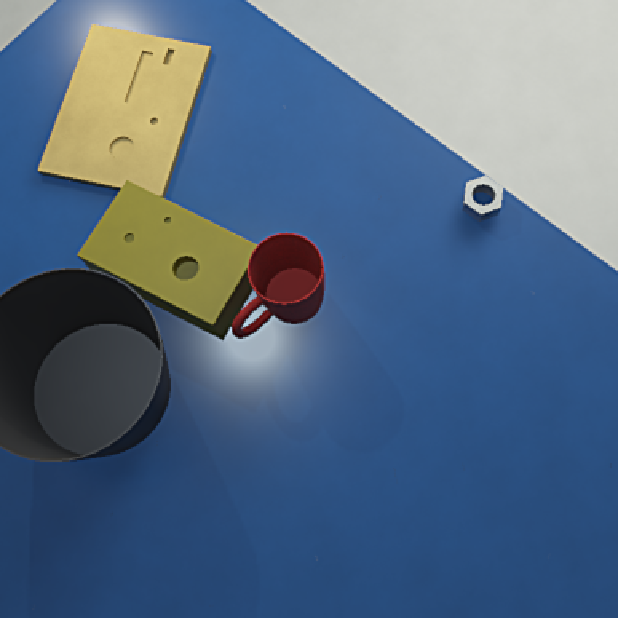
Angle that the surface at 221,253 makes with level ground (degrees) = 0°
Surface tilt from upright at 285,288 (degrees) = 90°
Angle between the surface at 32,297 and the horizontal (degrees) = 81°
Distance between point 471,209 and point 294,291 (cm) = 20 centimeters
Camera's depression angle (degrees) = 72°
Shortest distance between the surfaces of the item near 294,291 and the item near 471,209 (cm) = 17 centimeters
